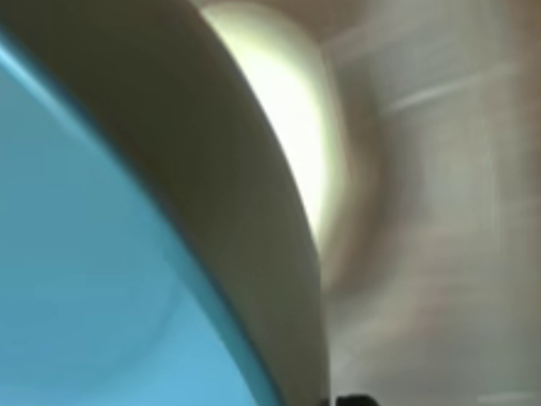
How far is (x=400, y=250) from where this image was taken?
397mm

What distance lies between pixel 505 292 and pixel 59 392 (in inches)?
9.98

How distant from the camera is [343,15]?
43.9 centimetres

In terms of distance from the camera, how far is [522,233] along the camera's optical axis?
14.16 inches

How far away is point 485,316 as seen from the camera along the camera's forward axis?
0.37 metres

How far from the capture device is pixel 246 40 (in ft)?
1.57

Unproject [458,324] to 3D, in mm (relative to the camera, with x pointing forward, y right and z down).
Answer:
(373, 89, 57)

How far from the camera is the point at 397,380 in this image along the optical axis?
1.278 feet

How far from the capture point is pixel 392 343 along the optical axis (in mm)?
394

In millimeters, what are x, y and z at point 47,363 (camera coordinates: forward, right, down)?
(154, -42, 30)

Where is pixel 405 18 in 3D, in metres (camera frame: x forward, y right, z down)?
(0.414, 0.072, -0.098)

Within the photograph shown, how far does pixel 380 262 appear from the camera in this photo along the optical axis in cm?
40.3

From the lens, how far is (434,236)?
0.39 m

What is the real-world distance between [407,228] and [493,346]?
71mm
